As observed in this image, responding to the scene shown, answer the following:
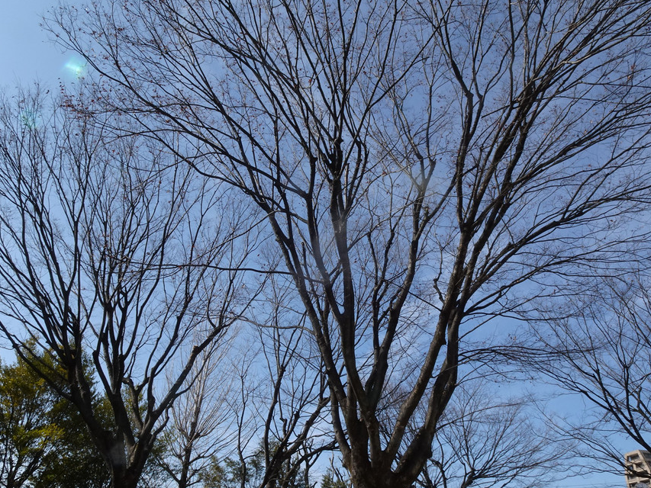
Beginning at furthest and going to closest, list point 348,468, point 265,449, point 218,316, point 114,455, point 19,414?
point 19,414 → point 265,449 → point 114,455 → point 218,316 → point 348,468

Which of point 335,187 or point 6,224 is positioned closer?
point 335,187

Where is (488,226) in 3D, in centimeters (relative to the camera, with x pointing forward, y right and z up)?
(472, 170, 18)

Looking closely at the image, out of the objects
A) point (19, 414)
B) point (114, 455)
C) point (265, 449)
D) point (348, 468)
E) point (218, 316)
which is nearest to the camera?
point (348, 468)

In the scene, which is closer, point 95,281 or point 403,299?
point 403,299

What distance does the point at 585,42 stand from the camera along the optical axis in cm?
432

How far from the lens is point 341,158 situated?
4589 millimetres

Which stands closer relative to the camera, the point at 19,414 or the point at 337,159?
the point at 337,159

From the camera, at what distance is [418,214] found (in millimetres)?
5224

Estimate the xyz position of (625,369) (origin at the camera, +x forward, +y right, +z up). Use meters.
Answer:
(10.18, 6.78, -2.84)

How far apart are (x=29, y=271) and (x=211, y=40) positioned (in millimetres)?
4646

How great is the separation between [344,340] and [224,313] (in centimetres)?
298

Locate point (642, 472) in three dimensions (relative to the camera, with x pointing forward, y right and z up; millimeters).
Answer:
(9906, 7017, -5053)

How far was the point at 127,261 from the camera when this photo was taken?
4171 millimetres

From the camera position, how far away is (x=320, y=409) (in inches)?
369

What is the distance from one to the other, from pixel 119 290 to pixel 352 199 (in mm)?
4491

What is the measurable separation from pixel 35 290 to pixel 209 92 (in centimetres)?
433

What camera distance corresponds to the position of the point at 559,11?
4.76 m

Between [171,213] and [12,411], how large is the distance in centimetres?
1534

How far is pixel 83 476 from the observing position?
17.7 metres

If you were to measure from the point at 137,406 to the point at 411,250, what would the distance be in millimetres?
5634

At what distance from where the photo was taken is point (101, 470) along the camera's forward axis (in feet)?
59.8

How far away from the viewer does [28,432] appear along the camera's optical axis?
16681mm
